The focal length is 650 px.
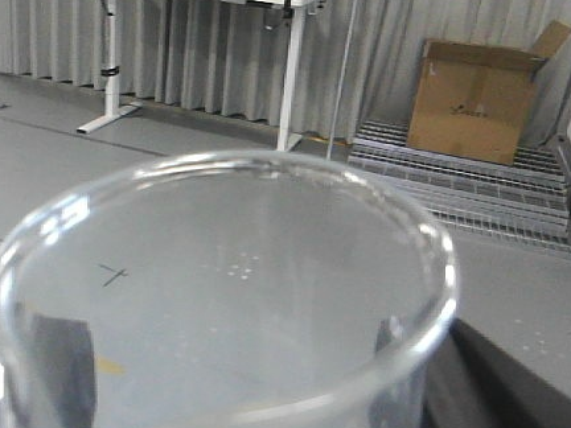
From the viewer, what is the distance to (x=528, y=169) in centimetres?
314.6

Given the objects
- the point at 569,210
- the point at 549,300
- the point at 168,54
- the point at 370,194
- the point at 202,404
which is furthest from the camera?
the point at 168,54

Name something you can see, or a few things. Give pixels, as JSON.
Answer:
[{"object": "beaker", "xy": [213, 334]}]

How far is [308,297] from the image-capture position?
150mm

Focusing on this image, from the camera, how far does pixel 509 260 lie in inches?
107.60

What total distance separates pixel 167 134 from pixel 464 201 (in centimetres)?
163.4

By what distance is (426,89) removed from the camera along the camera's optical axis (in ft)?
10.12

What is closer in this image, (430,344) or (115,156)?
(430,344)

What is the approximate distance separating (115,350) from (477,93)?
10.209ft

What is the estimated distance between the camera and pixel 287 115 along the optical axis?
339.1 cm

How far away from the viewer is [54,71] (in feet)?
13.88

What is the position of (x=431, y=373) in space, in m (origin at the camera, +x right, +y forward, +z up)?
(0.023, 0.105, -0.025)

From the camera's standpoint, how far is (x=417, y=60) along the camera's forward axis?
366.0cm

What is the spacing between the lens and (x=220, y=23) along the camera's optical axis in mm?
3760

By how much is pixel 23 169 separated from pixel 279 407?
10.079 ft

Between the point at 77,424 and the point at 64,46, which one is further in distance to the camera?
the point at 64,46

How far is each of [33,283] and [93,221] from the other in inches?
0.68

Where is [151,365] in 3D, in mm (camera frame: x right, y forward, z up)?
(-33, 158, -37)
